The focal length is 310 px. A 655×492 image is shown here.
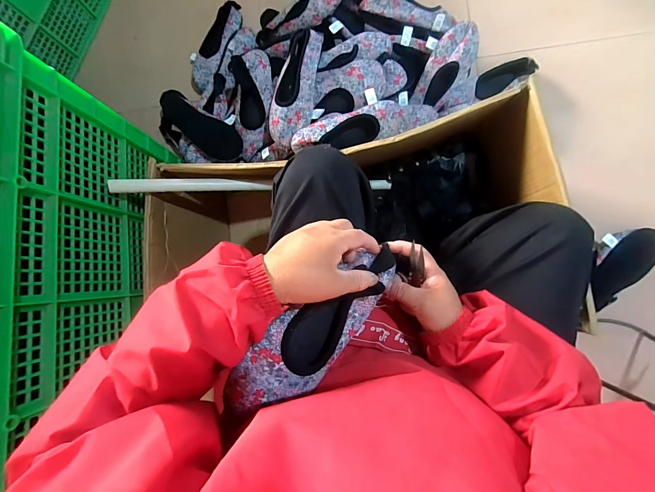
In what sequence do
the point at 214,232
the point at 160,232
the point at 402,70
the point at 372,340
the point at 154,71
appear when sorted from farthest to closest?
the point at 154,71, the point at 214,232, the point at 402,70, the point at 160,232, the point at 372,340

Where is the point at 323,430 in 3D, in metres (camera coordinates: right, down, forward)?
(-0.003, 0.136, 0.228)

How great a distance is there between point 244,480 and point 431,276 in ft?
0.919

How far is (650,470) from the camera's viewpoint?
0.804 ft

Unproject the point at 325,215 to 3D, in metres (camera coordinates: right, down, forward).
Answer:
(-0.003, -0.040, 0.398)

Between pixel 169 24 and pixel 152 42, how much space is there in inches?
3.24

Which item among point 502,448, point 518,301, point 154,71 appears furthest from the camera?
point 154,71

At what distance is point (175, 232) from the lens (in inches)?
26.43

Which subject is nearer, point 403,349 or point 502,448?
point 502,448

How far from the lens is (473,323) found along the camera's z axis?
356 mm

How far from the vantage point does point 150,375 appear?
278 mm

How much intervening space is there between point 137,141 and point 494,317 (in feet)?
2.387

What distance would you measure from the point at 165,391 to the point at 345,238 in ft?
0.726

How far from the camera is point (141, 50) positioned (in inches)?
39.01

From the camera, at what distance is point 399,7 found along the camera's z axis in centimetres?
74.2

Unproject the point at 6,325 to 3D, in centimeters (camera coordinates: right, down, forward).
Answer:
(-39.2, 9.7, 37.8)

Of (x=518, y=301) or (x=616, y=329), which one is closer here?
(x=518, y=301)

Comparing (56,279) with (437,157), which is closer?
(56,279)

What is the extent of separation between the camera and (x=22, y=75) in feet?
1.389

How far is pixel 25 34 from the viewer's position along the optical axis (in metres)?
0.839

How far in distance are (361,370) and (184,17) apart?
1230mm

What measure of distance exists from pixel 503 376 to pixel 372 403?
0.166 meters

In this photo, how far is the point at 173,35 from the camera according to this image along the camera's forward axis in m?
1.019
